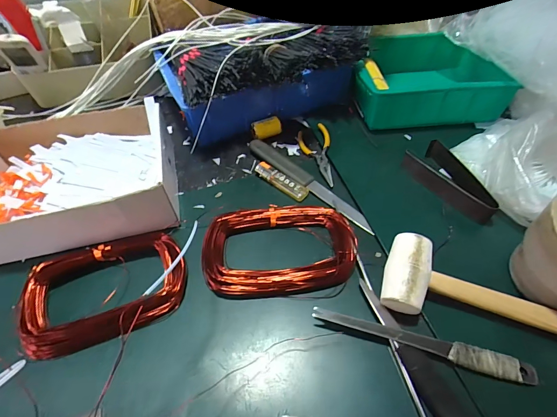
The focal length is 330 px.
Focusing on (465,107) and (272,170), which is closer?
(272,170)

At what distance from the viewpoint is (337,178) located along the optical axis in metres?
0.479

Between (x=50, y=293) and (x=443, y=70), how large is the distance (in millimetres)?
744

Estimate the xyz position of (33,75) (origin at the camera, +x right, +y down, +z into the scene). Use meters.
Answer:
(-0.412, -0.224, 0.559)

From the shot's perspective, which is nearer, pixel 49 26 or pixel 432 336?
pixel 432 336

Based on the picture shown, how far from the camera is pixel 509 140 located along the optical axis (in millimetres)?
439

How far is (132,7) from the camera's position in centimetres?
63.6

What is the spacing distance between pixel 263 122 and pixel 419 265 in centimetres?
31.4

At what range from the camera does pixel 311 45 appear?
19.52 inches

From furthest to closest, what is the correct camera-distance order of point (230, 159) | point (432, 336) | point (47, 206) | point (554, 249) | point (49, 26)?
point (49, 26) > point (230, 159) > point (47, 206) > point (432, 336) > point (554, 249)

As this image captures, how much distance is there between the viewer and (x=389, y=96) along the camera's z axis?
0.503 m

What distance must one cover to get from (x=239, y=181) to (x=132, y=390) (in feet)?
0.940

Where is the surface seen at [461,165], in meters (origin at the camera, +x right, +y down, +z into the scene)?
(0.260, -0.061, 0.472)

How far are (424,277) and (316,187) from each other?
0.626 ft

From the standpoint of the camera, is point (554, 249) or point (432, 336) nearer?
point (554, 249)

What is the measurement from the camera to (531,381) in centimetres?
30.9

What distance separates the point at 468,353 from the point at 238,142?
41.5cm

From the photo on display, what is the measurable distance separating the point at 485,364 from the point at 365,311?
0.119m

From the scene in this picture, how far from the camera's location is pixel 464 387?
31.3 cm

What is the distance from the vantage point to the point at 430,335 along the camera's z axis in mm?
346

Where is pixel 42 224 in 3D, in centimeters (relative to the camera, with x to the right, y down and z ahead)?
(-26.6, 1.8, 37.4)

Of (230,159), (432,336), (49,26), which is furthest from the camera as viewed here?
(49,26)

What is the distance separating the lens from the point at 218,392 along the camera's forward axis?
0.316 meters
